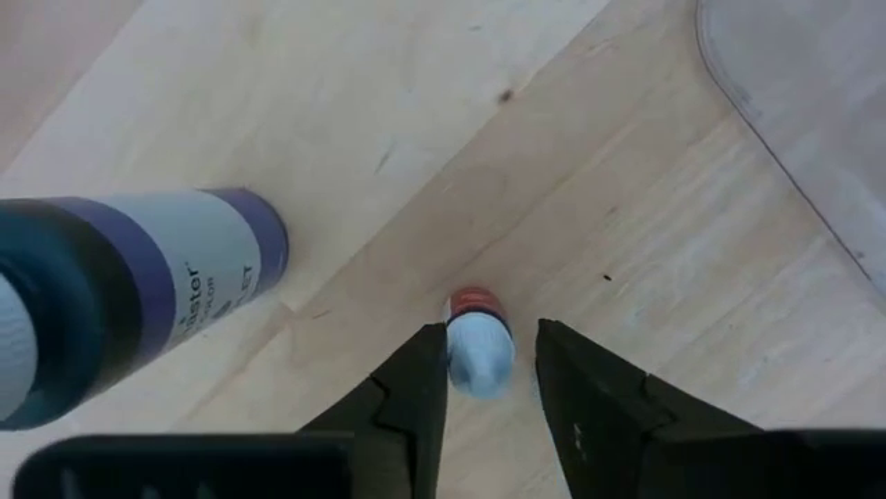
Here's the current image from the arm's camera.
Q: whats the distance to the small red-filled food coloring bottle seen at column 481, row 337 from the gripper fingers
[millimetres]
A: roughly 10 mm
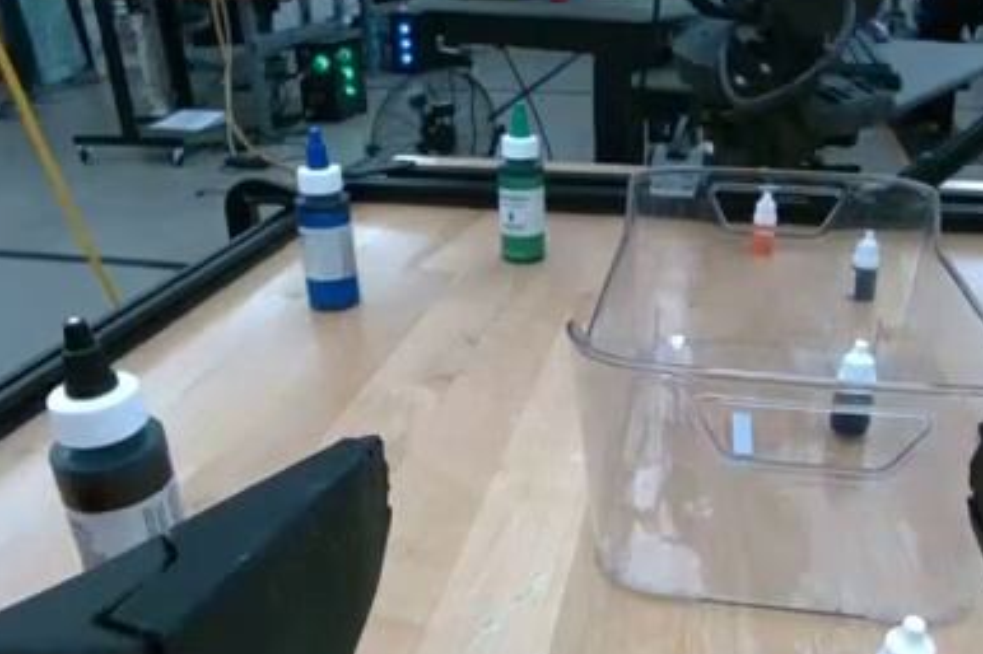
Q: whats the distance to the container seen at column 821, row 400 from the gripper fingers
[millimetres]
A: roughly 150 mm
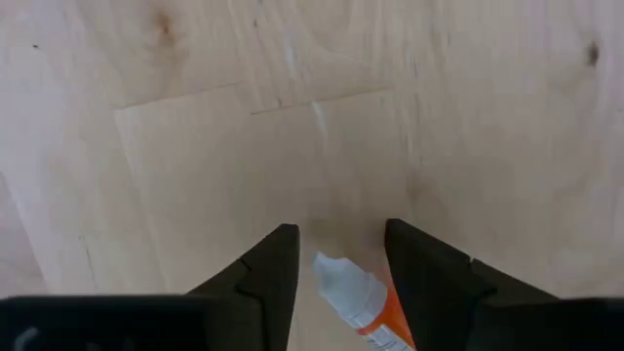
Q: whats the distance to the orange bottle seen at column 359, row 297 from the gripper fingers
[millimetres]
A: roughly 23 mm
